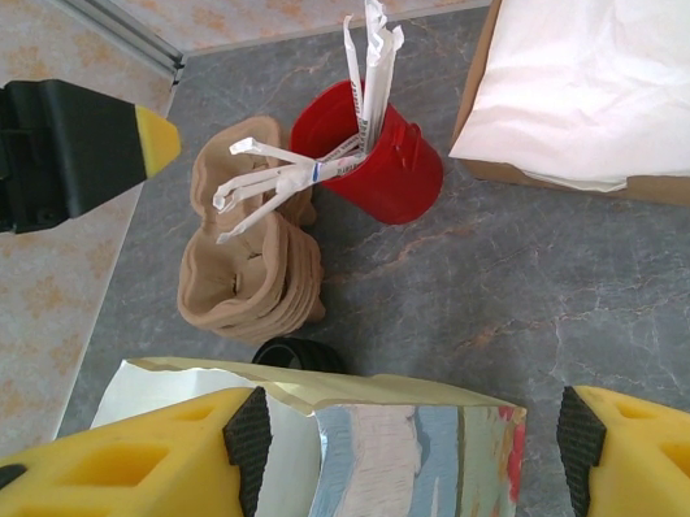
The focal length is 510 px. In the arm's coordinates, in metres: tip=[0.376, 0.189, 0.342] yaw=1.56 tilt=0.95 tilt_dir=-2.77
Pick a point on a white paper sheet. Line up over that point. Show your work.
White paper sheet: at (608, 75)
Going straight down, the gripper lands at: (625, 423)
Gap right in the picture ≈ 0.033 m (measured in the arm's xy plane; from this camera angle, the point appears left of the landing spot)
Gap up in the picture ≈ 0.258 m
Picture right, in the arm's axes = (cos(yaw), sin(yaw)) = (cos(1.56), sin(1.56)) = (0.011, 1.000)
Picture up, in the arm's axes = (-sin(yaw), cos(yaw)) = (-1.000, 0.011)
Move = gap right × picture right + gap up × picture up = 0.033 × (0.011, 1.000) + 0.258 × (-1.000, 0.011) = (-0.258, 0.036) m
New position = tip + move = (0.376, 0.189) + (-0.258, 0.036) = (0.118, 0.225) m
Distance to move = √((-0.258)² + 0.036²) = 0.260 m
Lined up before the move (within 0.02 m)? 0.260 ≥ 0.02, so no
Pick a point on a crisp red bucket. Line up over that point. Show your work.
Crisp red bucket: at (398, 182)
Going straight down, the gripper lands at: (625, 423)
Gap right in the picture ≈ -0.145 m
Gap up in the picture ≈ 0.193 m
Picture right, in the arm's axes = (cos(yaw), sin(yaw)) = (cos(1.56), sin(1.56)) = (0.011, 1.000)
Picture up, in the arm's axes = (-sin(yaw), cos(yaw)) = (-1.000, 0.011)
Move = gap right × picture right + gap up × picture up = -0.145 × (0.011, 1.000) + 0.193 × (-1.000, 0.011) = (-0.195, -0.143) m
New position = tip + move = (0.376, 0.189) + (-0.195, -0.143) = (0.181, 0.046) m
Distance to move = √((-0.195)² + (-0.143)²) = 0.242 m
Lined up before the move (within 0.02 m)? 0.242 ≥ 0.02, so no
